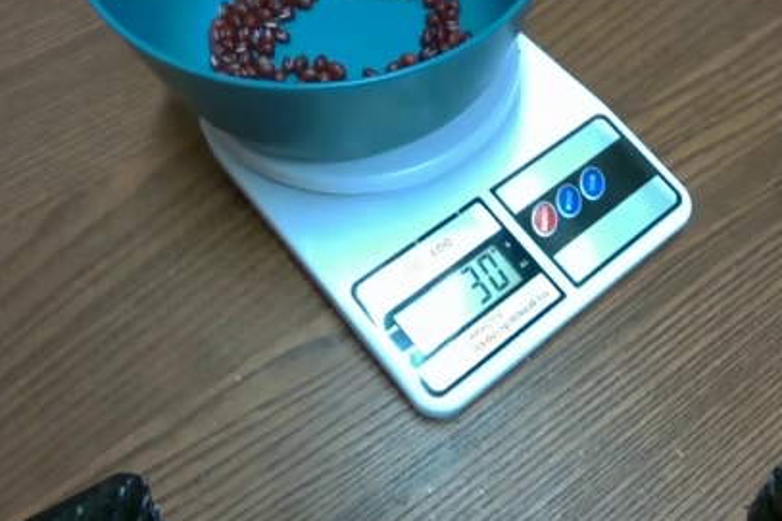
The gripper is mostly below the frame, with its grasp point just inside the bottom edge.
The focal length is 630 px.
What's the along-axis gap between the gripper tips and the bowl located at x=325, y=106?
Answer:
Ignoring sideways offset, the bowl located at x=325, y=106 is ahead of the fingertips along the tool axis by 12.5 centimeters.
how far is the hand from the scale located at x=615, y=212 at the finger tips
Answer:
The gap between the jaw tips and the scale located at x=615, y=212 is about 19.6 centimeters.
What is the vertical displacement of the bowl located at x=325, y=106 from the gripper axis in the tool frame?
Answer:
The TCP, moving up or down in the tool frame to center on the bowl located at x=325, y=106, needs to go 3.9 centimeters up.
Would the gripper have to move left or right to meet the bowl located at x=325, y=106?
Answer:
Relative to the end effector, the bowl located at x=325, y=106 falls on the left.
